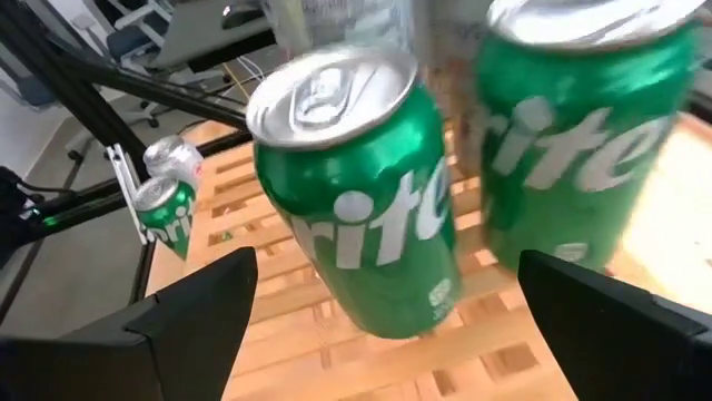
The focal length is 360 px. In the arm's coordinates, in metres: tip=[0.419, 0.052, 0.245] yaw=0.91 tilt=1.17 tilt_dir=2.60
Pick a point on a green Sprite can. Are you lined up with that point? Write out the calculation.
Green Sprite can: pixel (345, 123)
Where the gripper would land if lowered straight down: (434, 365)
Gap right in the picture ≈ -0.005 m
Gap up in the picture ≈ 0.021 m
Picture right, in the arm's axes = (cos(yaw), sin(yaw)) = (cos(0.91), sin(0.91)) = (0.614, 0.790)
Picture up, in the arm's axes = (-sin(yaw), cos(yaw)) = (-0.790, 0.614)
Move = gap right * picture right + gap up * picture up = -0.005 * (0.614, 0.790) + 0.021 * (-0.790, 0.614) = (-0.020, 0.009) m
Goal = tip + move = (0.419, 0.052) + (-0.020, 0.009) = (0.399, 0.061) m
Distance to move = sqrt((-0.020)^2 + 0.009^2) = 0.022 m
Lined up (within 0.02 m)? 0.022 >= 0.02, so no
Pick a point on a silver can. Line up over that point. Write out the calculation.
Silver can: pixel (171, 156)
Where the gripper would land if lowered straight down: (434, 365)
Gap right in the picture ≈ -0.289 m
Gap up in the picture ≈ 0.290 m
Picture right, in the arm's axes = (cos(yaw), sin(yaw)) = (cos(0.91), sin(0.91)) = (0.614, 0.790)
Picture up, in the arm's axes = (-sin(yaw), cos(yaw)) = (-0.790, 0.614)
Move = gap right * picture right + gap up * picture up = -0.289 * (0.614, 0.790) + 0.290 * (-0.790, 0.614) = (-0.407, -0.050) m
Goal = tip + move = (0.419, 0.052) + (-0.407, -0.050) = (0.012, 0.002) m
Distance to move = sqrt((-0.407)^2 + (-0.050)^2) = 0.410 m
Lined up to begin with (within 0.02 m)? 0.410 >= 0.02, so no
